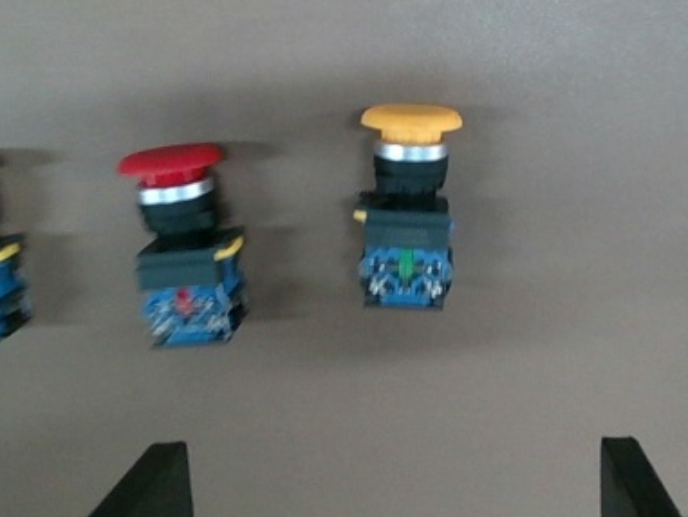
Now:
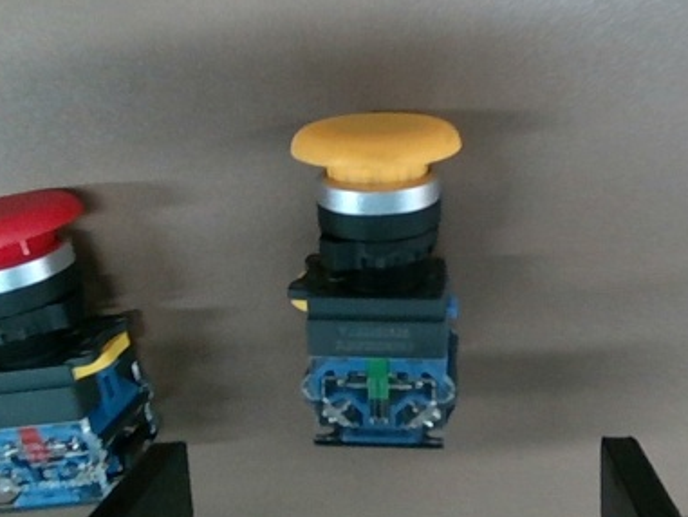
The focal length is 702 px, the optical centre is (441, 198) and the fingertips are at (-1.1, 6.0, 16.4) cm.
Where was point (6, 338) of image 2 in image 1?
[174, 230]
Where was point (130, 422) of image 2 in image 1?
[236, 298]
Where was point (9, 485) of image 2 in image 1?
[165, 328]
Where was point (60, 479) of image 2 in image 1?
[199, 325]
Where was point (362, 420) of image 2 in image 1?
[394, 290]
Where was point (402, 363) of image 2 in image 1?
[421, 253]
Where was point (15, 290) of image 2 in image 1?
[181, 201]
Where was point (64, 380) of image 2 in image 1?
[207, 259]
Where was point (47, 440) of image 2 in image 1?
[195, 296]
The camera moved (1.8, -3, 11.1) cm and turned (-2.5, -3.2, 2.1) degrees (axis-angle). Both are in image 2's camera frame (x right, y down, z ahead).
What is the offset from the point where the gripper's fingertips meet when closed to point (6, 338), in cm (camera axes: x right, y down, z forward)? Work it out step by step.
In image 1: (174, 230)
Lens distortion: small
With the camera's turn undone = (174, 230) rotated by (2.5, 3.2, -2.1) degrees = (219, 208)
Shift in x = 219 - 6 = 213 px
Pixels from centre = 219 - 441 = -222 px
Depth = (focal length × move right - pixels from centre × move ahead) / shift = (702 × 1.8 - (-222) × 11.1) / 213 = (1263.6 - (-2464.2)) / 213 = 3727.8 / 213 = 17.5 cm
Right of the camera ≈ -11.0 cm
Down from the camera ≈ 3.6 cm
Offset = (right, down, depth) - fingertips = (-11.0, 3.6, 17.5) - (-1.1, 6.0, 16.4) = (-9.9, -2.4, 1.1) cm
Between the fingers? no
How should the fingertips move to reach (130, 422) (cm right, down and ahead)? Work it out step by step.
In image 1: (236, 298)
Lens distortion: small
With the camera's turn undone = (236, 298) rotated by (2.5, 3.2, -2.1) degrees = (282, 272)
Shift in x = 282 - 130 = 152 px
Pixels from centre = 282 - 441 = -159 px
Depth = (focal length × move right - pixels from centre × move ahead) / shift = (702 × 1.8 - (-159) × 11.1) / 152 = (1263.6 - (-1764.9)) / 152 = 3028.5 / 152 = 19.9 cm
Right of the camera = (x - centre x) × depth / focal length = (130 - 441) × 19.9 / 702 = -8.8 cm
Down from the camera = (y - centre y) × depth / focal length = (422 - 198) × 19.9 / 702 = 6.3 cm
Offset = (right, down, depth) - fingertips = (-8.8, 6.3, 19.9) - (-1.1, 6.0, 16.4) = (-7.7, 0.3, 3.5) cm
Between the fingers? no
